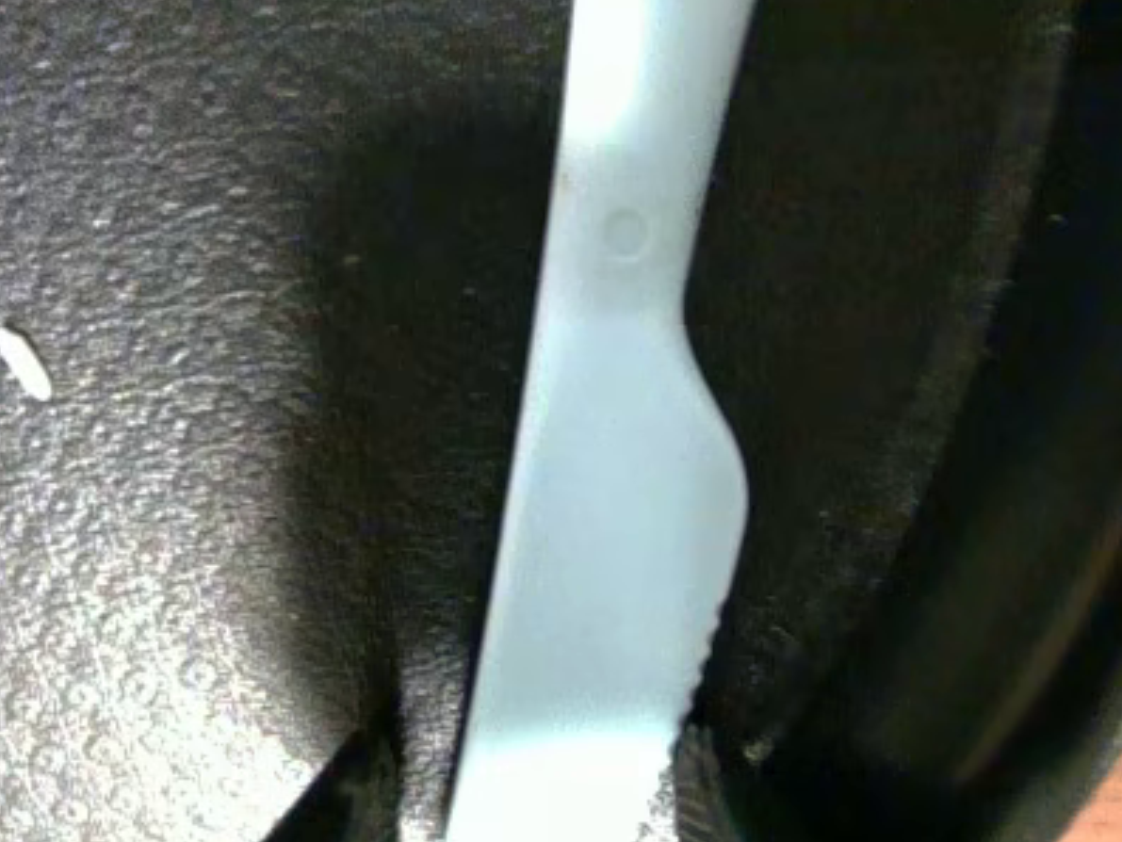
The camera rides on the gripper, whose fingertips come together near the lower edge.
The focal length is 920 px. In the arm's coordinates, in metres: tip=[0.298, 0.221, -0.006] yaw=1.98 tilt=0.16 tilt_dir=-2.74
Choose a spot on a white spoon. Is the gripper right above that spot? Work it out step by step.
White spoon: pixel (617, 447)
Going straight down, the gripper lands at: (537, 796)
Gap right in the picture ~ 0.007 m
Gap up in the picture ~ 0.037 m
Picture right, in the arm's axes = (cos(yaw), sin(yaw)) = (cos(1.98), sin(1.98)) = (-0.398, 0.917)
Picture up, in the arm's axes = (-sin(yaw), cos(yaw)) = (-0.917, -0.398)
Move = gap right * picture right + gap up * picture up = 0.007 * (-0.398, 0.917) + 0.037 * (-0.917, -0.398) = (-0.037, -0.008) m
Goal = tip + move = (0.298, 0.221) + (-0.037, -0.008) = (0.261, 0.213) m
Distance to move = sqrt((-0.037)**2 + (-0.008)**2) = 0.038 m
Lined up (within 0.02 m)? 0.038 >= 0.02, so no
